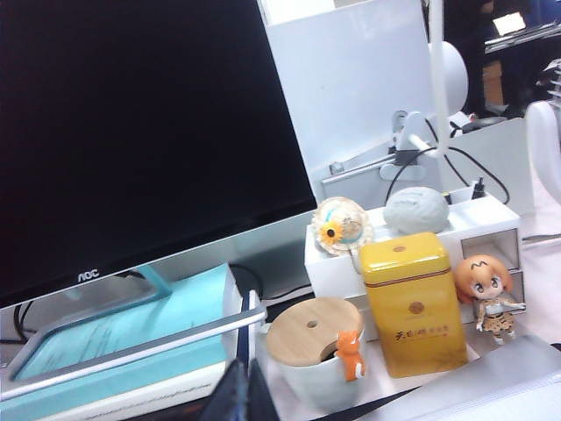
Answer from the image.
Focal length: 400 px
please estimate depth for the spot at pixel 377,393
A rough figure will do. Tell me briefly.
Maybe 417 millimetres.
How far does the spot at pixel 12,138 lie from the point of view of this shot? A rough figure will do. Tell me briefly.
About 401 millimetres from the camera.
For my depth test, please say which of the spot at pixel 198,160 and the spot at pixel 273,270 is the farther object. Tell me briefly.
That's the spot at pixel 273,270.
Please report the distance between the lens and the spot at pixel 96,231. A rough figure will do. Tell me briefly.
Close to 431 millimetres.
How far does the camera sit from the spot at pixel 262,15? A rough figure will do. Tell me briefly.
410 millimetres from the camera.
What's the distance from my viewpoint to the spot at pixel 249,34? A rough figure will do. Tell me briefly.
It's 405 millimetres away.
